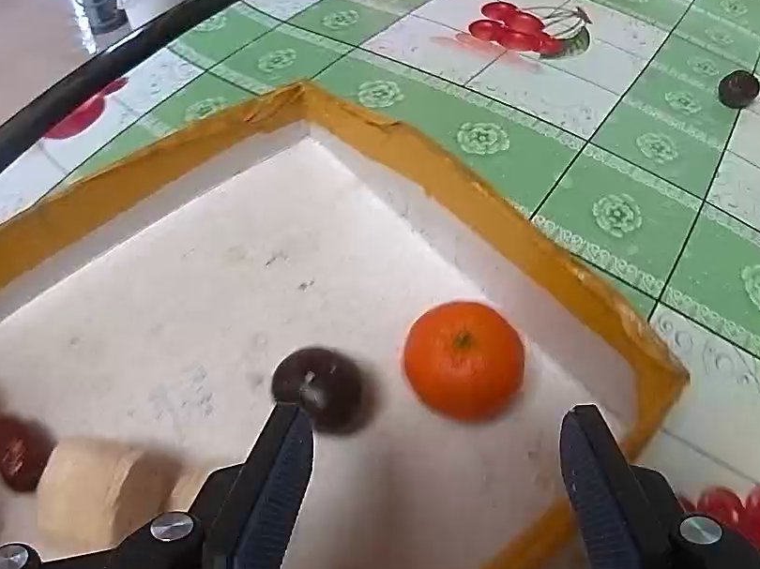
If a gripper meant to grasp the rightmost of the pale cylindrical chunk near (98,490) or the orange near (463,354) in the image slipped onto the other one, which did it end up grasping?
the pale cylindrical chunk
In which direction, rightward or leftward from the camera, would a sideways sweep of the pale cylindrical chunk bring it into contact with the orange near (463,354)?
rightward
